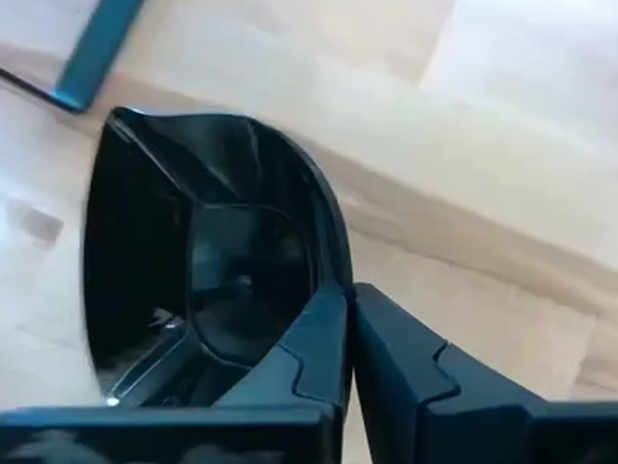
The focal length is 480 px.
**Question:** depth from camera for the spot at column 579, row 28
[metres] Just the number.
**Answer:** 0.151

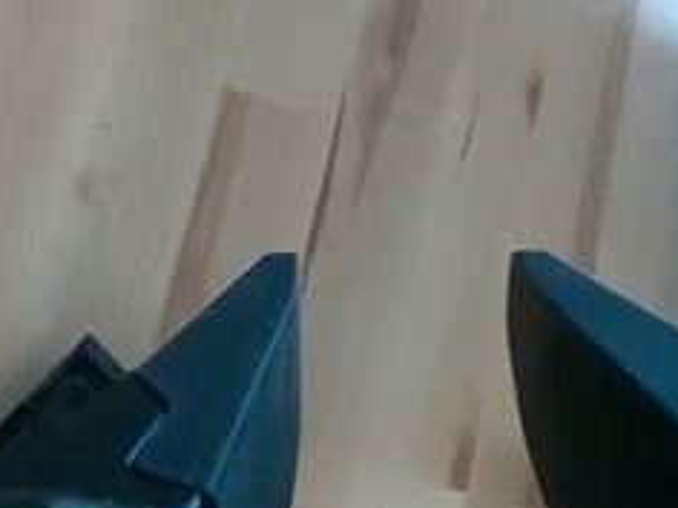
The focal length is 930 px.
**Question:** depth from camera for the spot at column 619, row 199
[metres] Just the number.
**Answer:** 0.398

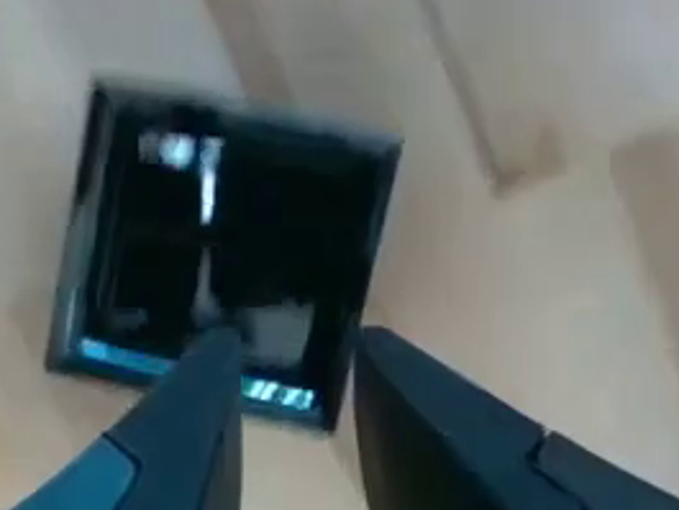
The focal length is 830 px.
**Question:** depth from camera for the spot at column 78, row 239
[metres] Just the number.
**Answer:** 0.173

